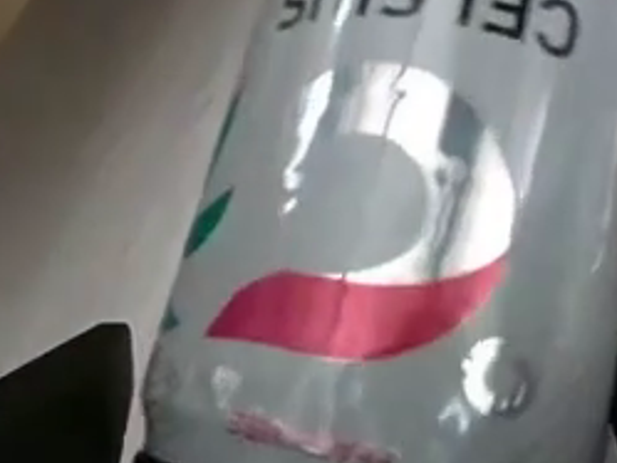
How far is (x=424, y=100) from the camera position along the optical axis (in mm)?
83

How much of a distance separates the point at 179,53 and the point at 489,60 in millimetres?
91

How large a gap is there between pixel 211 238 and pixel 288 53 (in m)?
0.02

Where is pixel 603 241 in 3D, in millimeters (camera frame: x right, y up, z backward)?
(31, -1, -85)

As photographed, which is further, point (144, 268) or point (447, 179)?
point (144, 268)

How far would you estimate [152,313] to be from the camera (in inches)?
5.70

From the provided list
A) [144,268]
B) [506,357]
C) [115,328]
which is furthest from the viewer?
[144,268]

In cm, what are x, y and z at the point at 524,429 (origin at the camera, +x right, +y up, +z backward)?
(2.0, -1.9, -7.6)

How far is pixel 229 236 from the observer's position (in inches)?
3.40

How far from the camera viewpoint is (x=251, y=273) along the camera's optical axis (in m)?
0.08

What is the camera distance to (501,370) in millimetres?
77

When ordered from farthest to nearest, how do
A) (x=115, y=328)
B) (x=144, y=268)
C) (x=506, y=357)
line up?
(x=144, y=268) → (x=115, y=328) → (x=506, y=357)

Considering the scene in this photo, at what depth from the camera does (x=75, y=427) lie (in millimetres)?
84

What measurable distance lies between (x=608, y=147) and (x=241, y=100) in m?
0.04

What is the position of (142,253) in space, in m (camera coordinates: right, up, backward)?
(-0.031, -0.004, -0.149)

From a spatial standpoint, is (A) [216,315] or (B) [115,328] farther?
(B) [115,328]

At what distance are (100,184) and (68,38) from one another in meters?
0.04

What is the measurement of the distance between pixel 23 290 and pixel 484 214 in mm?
101

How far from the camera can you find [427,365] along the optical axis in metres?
0.07

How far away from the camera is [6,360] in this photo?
14.7cm

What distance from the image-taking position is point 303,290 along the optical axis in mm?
79

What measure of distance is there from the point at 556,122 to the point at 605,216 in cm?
1.1

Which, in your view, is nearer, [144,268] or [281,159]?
[281,159]
